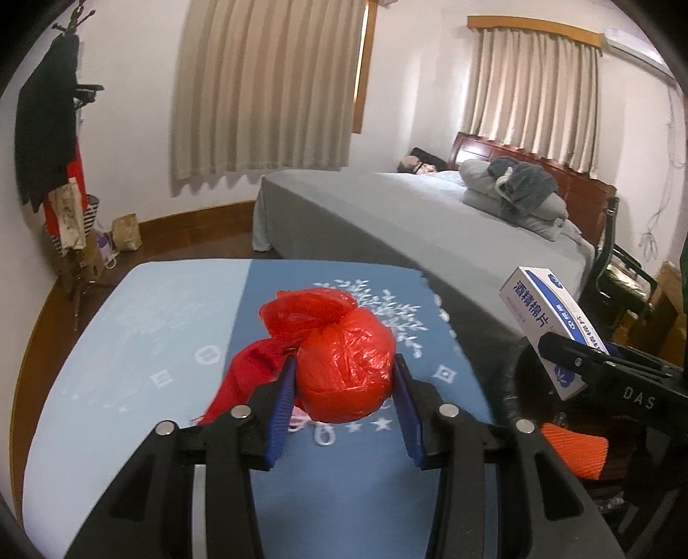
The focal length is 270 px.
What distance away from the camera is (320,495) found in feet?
0.57

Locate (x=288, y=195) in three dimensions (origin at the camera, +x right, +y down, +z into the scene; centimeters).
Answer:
(-28.9, -51.4, 128.7)

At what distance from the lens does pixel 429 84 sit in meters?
2.28

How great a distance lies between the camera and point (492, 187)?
1.31 metres

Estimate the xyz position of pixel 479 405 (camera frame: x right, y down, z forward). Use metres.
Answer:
(0.161, 0.133, 0.264)

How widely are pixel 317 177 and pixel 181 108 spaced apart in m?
1.18

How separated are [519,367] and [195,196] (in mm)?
2166

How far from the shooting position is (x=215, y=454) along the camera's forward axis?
0.05 metres

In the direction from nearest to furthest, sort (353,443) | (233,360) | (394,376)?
(394,376), (353,443), (233,360)

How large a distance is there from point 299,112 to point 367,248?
160.0 cm

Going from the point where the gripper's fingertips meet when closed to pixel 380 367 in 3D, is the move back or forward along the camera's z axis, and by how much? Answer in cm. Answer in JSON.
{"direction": "back", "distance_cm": 2.6}

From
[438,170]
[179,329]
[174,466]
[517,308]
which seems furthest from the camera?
[438,170]

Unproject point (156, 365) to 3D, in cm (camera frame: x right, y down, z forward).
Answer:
(-22.8, 8.8, 25.3)

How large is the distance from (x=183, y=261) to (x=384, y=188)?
1238mm

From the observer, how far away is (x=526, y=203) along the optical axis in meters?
1.14

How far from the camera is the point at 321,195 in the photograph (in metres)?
1.15

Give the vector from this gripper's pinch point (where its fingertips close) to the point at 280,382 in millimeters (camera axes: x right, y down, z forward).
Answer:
(-23, -2, -38)

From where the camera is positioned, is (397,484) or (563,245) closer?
(397,484)

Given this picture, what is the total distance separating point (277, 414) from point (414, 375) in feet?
0.83

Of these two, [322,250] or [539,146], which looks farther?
[539,146]

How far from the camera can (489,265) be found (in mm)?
692

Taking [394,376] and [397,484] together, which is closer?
[394,376]

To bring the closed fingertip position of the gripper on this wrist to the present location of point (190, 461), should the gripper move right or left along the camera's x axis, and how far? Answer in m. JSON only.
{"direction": "left", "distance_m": 0.046}

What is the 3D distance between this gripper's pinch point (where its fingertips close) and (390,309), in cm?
28.4

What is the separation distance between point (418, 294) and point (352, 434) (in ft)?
0.94

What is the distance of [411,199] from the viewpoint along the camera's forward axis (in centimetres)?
129.0

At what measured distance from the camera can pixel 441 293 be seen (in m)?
0.67
